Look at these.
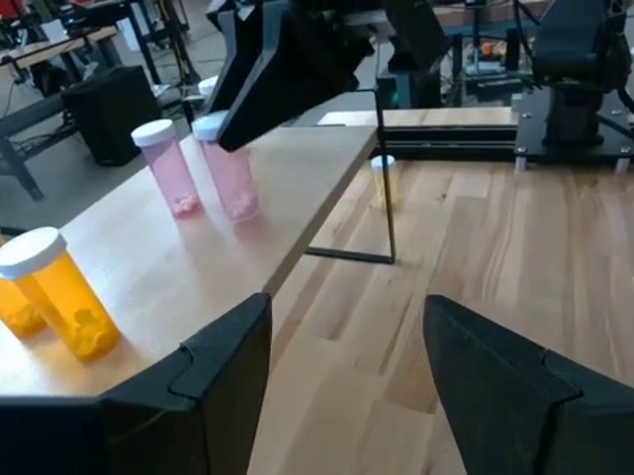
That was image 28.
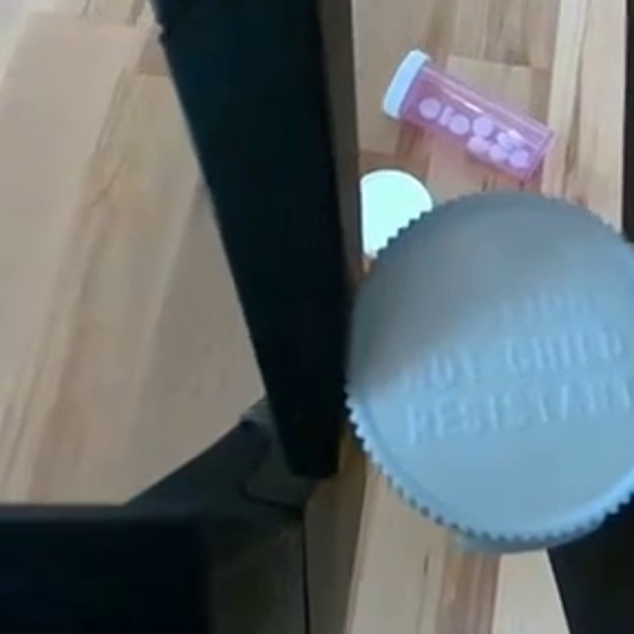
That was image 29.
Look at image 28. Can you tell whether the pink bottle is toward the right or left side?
left
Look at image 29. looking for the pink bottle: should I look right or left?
right
